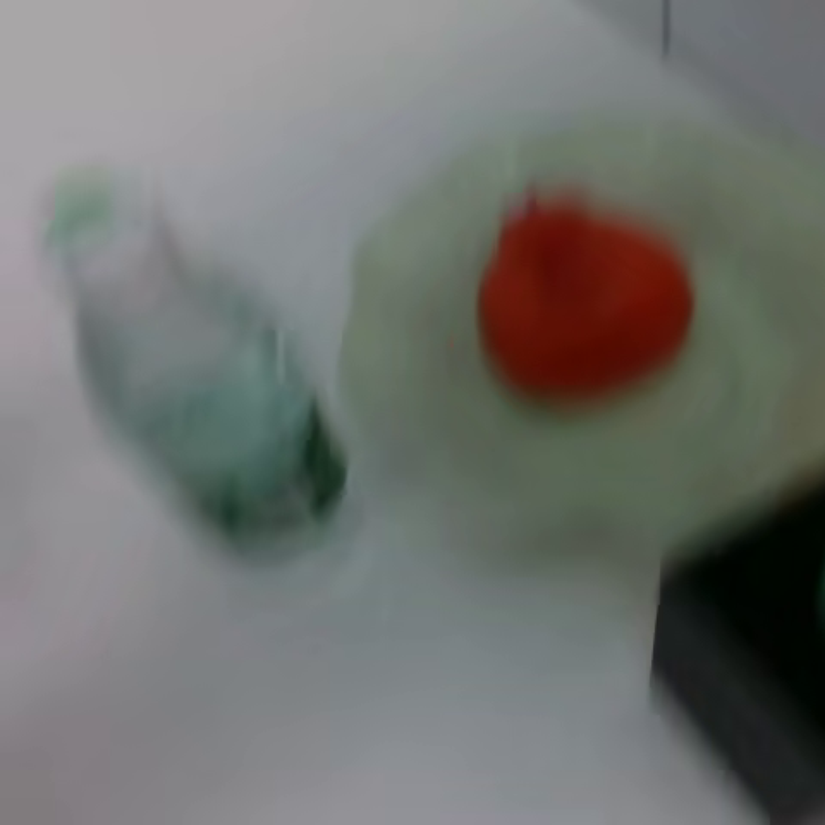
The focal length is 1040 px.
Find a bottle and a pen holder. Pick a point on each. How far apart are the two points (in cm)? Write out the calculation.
Bottle: at (193, 373), depth ≈ 28.9 cm
Pen holder: at (731, 636), depth ≈ 27.0 cm
Gap across the image ≈ 16.1 cm
Depth gap = 28.9 − 27.0 = 1.9 cm
Total distance = √(gap across the image² + depth gap²) = √(16.1² + 1.9²) = 16.2 cm
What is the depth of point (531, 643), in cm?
37.5
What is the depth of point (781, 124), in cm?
49.5
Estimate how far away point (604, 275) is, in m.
0.392
